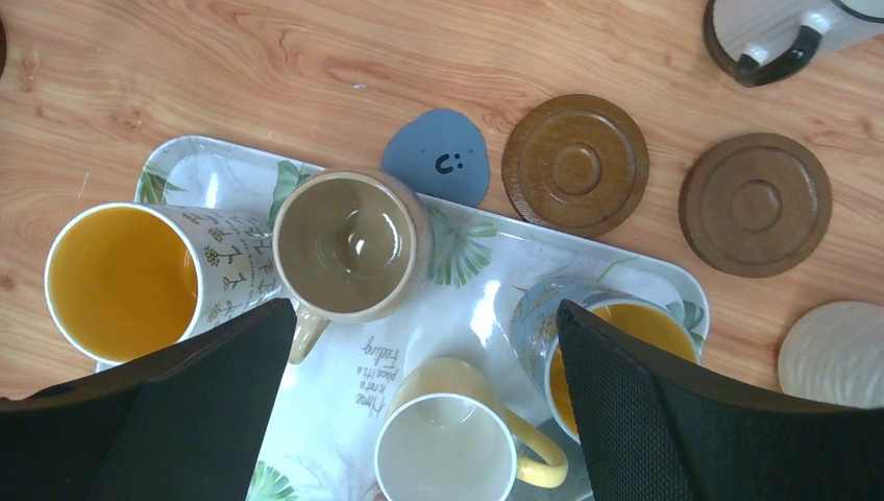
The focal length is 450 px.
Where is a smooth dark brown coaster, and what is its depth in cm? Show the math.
Location: (756, 188)
Opposite edges: (680, 205), (831, 205)
Size in pixels = 831 - 680 = 151 px
Actual size ≈ 11.2 cm
Distance from the camera = focal length * actual size / size in pixels = 450 * 11.2 / 151 = 33.4 cm
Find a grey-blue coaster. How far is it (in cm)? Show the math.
Location: (434, 159)
Opposite edges: (391, 139), (489, 166)
Size in pixels = sqrt((489 - 391)^2 + (166 - 139)^2) = 102 px
Actual size ≈ 7.8 cm
Distance from the camera = focal length * actual size / size in pixels = 450 * 7.8 / 102 = 34.4 cm
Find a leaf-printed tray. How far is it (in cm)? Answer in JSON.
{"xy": [498, 253], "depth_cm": 34.8}
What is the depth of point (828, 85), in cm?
33.9
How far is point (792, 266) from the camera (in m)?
0.34
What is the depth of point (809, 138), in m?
0.34
